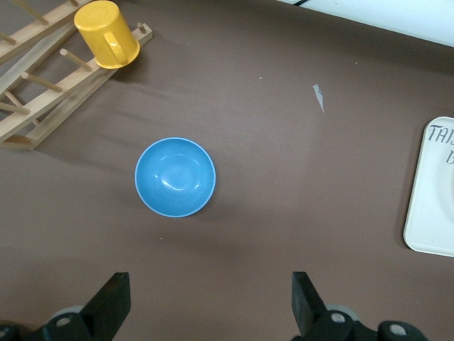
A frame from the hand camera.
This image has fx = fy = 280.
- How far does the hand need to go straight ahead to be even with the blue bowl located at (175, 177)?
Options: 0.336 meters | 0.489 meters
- 0.336 meters
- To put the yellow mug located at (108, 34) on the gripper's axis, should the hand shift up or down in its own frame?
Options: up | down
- up
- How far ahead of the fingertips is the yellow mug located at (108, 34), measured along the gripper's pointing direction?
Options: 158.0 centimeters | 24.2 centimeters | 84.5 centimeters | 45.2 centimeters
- 24.2 centimeters
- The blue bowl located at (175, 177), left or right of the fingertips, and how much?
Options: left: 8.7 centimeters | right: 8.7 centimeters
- left: 8.7 centimeters
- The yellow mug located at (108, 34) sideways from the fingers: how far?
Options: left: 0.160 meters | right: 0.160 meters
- left: 0.160 meters
